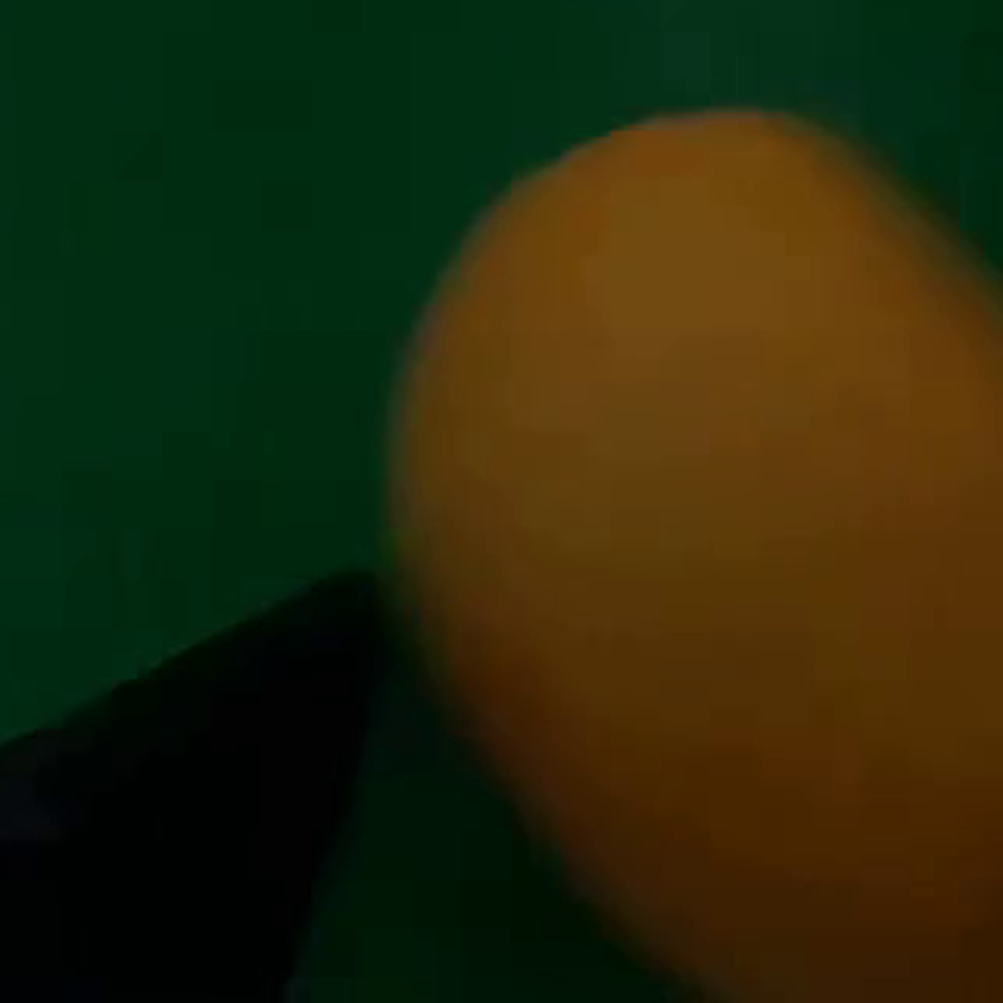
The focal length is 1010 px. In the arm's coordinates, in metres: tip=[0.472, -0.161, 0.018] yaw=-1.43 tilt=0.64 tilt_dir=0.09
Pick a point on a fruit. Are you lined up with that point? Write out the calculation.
Fruit: at (764, 534)
Spot straight below the gripper: (710, 628)
Error right in the picture ≈ -0.001 m
Error up in the picture ≈ 0.002 m
Picture right, in the arm's axes = (cos(yaw), sin(yaw)) = (cos(-1.43), sin(-1.43)) = (0.140, -0.990)
Picture up, in the arm's axes = (-sin(yaw), cos(yaw)) = (0.990, 0.140)
Move = error right × picture right + error up × picture up = -0.001 × (0.140, -0.990) + 0.002 × (0.990, 0.140) = (0.002, 0.001) m
Goal = tip + move = (0.472, -0.161) + (0.002, 0.001) = (0.474, -0.160) m
Distance to move = √(0.002² + 0.001²) = 0.002 m
Lined up (within 0.02 m)? 0.002 < 0.02, so yes
